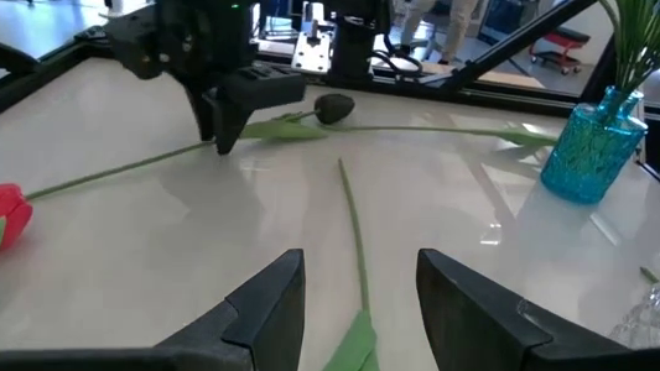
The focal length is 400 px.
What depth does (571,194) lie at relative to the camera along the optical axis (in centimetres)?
40.2

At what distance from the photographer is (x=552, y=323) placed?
65 millimetres

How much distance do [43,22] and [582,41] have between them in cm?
414.7

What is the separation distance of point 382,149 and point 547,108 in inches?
11.94

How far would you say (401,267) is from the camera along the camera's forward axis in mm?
299

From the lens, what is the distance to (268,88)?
302 millimetres

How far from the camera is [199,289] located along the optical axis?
25.5 centimetres

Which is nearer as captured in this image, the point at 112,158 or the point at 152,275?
the point at 152,275

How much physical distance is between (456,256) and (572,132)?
182 mm

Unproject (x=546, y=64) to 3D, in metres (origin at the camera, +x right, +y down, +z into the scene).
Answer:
(1.889, -1.051, 3.539)

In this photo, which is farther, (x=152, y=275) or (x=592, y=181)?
(x=592, y=181)

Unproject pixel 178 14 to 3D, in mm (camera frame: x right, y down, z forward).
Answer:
(-108, -122, 287)

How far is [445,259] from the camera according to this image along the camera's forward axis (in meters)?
0.10

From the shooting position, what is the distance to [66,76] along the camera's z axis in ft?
1.58

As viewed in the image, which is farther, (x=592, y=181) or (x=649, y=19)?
(x=592, y=181)

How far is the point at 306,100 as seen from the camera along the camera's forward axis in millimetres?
517

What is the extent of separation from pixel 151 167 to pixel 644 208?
0.49 m
